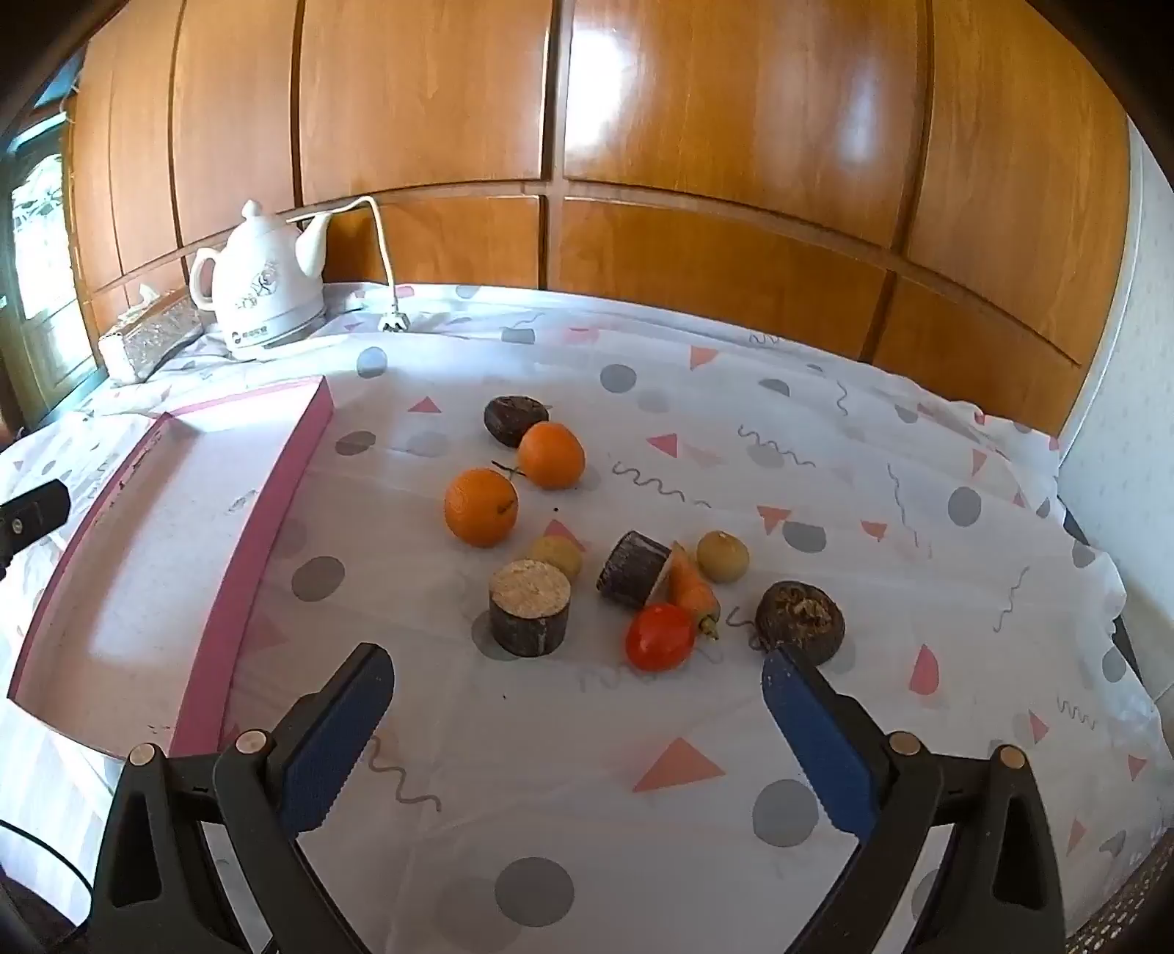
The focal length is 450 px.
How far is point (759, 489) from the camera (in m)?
0.283
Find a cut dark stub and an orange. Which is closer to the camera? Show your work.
Cut dark stub: at (527, 591), depth ≈ 18.3 cm
Orange: at (478, 501), depth ≈ 21.4 cm
Depths: 18.3 < 21.4
Closer to the camera: cut dark stub
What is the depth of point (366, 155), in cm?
37.9
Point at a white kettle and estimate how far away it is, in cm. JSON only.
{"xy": [266, 276], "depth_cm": 36.9}
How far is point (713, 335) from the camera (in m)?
0.434
